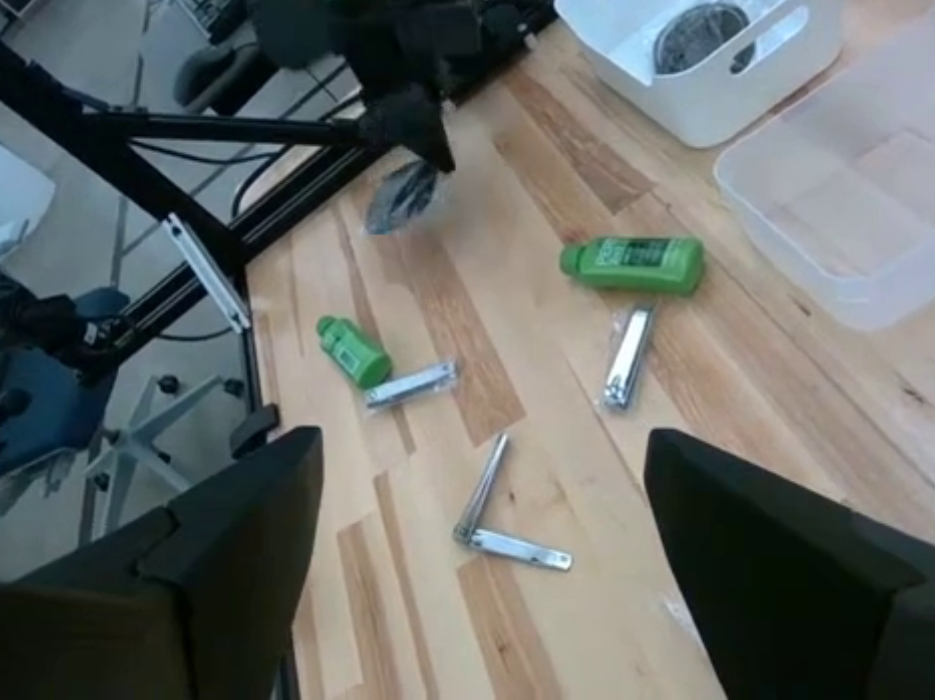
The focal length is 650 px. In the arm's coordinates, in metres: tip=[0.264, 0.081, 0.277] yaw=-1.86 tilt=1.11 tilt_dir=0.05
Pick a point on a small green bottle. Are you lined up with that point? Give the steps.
Small green bottle: pixel (616, 261)
Where the gripper would land if lowered vertically: (786, 695)
Offset right in the image ~ -0.023 m
Offset up in the image ~ 0.269 m
Image right, in the arm's axes = (cos(yaw), sin(yaw)) = (cos(-1.86), sin(-1.86)) = (-0.285, -0.958)
Image up, in the arm's axes = (-sin(yaw), cos(yaw)) = (0.958, -0.285)
Move = offset right * image right + offset up * image up = -0.023 * (-0.285, -0.958) + 0.269 * (0.958, -0.285) = (0.264, -0.055) m
Goal = tip + move = (0.264, 0.081) + (0.264, -0.055) = (0.528, 0.026) m
Length of the move = sqrt(0.264**2 + (-0.055)**2) = 0.270 m
Lined up (within 0.02 m)? 0.270 >= 0.02, so no
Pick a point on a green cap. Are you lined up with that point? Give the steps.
Green cap: pixel (572, 251)
Where the gripper would land if lowered vertically: (786, 695)
Offset right in the image ~ -0.052 m
Offset up in the image ~ 0.298 m
Image right, in the arm's axes = (cos(yaw), sin(yaw)) = (cos(-1.86), sin(-1.86)) = (-0.285, -0.958)
Image up, in the arm's axes = (-sin(yaw), cos(yaw)) = (0.958, -0.285)
Move = offset right * image right + offset up * image up = -0.052 * (-0.285, -0.958) + 0.298 * (0.958, -0.285) = (0.300, -0.035) m
Goal = tip + move = (0.264, 0.081) + (0.300, -0.035) = (0.564, 0.046) m
Length of the move = sqrt(0.300**2 + (-0.035)**2) = 0.302 m
Lined up (within 0.02 m)? 0.302 >= 0.02, so no
